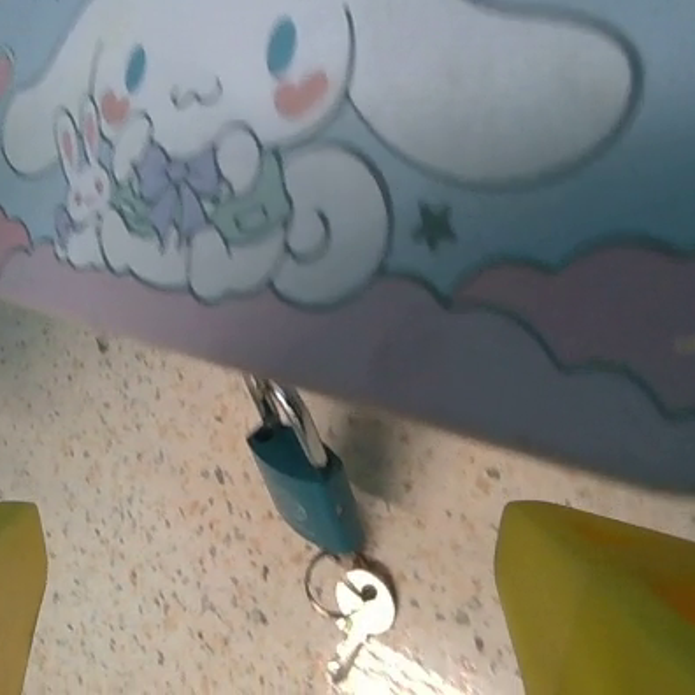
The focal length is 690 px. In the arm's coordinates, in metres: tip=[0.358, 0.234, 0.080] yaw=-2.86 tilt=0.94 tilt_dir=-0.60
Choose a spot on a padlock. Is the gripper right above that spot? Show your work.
Padlock: pixel (300, 467)
Spot straight below the gripper: (490, 495)
Offset right in the image ≈ -0.030 m
Offset up in the image ≈ 0.005 m
Image right, in the arm's axes = (cos(yaw), sin(yaw)) = (cos(-2.86), sin(-2.86)) = (-0.961, -0.278)
Image up, in the arm's axes = (-sin(yaw), cos(yaw)) = (0.278, -0.961)
Move = offset right × image right + offset up × image up = -0.030 × (-0.961, -0.278) + 0.005 × (0.278, -0.961) = (0.030, 0.004) m
Target = tip + move = (0.358, 0.234) + (0.030, 0.004) = (0.388, 0.238) m
Distance to move = √(0.030² + 0.004²) = 0.030 m
Lined up (within 0.02 m)? 0.030 ≥ 0.02, so no
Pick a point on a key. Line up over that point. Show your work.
Key: pixel (364, 597)
Spot straight below the gripper: (490, 495)
Offset right in the image ≈ -0.033 m
Offset up in the image ≈ -0.026 m
Image right, in the arm's axes = (cos(yaw), sin(yaw)) = (cos(-2.86), sin(-2.86)) = (-0.961, -0.278)
Image up, in the arm's axes = (-sin(yaw), cos(yaw)) = (0.278, -0.961)
Move = offset right × image right + offset up × image up = -0.033 × (-0.961, -0.278) + (-0.026) × (0.278, -0.961) = (0.024, 0.034) m
Target = tip + move = (0.358, 0.234) + (0.024, 0.034) = (0.382, 0.268) m
Distance to move = √(0.024² + 0.034²) = 0.042 m
Lined up before the move (within 0.02 m)? 0.042 ≥ 0.02, so no
